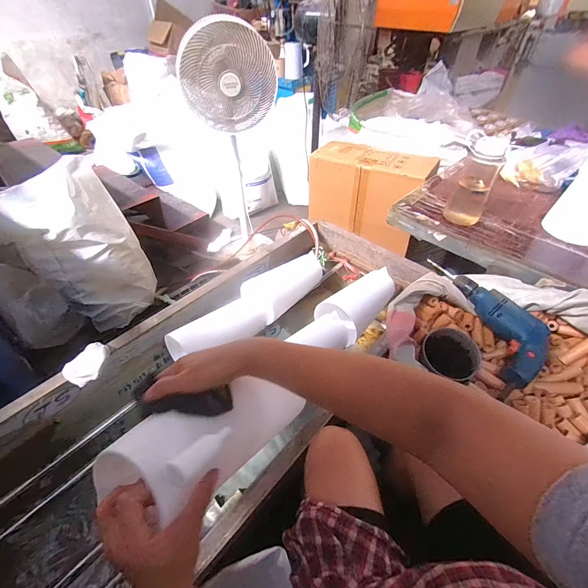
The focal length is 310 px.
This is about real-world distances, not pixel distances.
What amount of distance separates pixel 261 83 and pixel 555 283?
115.3 cm

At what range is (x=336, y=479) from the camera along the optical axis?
459 mm

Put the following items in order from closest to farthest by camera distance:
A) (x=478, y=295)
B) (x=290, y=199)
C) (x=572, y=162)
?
(x=478, y=295), (x=572, y=162), (x=290, y=199)

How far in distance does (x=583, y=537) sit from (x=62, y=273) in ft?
4.077

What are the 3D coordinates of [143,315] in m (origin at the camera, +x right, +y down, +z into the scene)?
(-0.585, 0.083, 1.186)

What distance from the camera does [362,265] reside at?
1.035 m

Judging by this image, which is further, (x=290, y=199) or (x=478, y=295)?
(x=290, y=199)

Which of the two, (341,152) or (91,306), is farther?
(341,152)

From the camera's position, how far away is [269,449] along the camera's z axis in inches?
32.10

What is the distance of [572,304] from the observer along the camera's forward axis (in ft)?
2.089

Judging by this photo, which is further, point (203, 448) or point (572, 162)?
point (572, 162)

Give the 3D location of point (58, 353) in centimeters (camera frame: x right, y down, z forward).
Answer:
(-84.0, 21.3, 109.0)

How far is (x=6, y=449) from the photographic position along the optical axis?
0.587 metres

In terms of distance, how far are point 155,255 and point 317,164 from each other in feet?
3.152

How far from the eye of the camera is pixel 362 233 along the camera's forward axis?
4.235 feet

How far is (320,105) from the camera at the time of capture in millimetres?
1378

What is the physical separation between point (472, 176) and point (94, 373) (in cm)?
102.3

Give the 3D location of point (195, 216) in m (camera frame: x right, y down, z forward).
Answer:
(-0.524, -0.415, 1.628)

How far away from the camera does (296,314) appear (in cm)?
108.7

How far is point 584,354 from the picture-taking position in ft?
2.156

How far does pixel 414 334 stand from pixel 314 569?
443 mm

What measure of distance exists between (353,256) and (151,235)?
1.083 m

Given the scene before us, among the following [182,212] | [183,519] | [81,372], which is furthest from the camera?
[182,212]
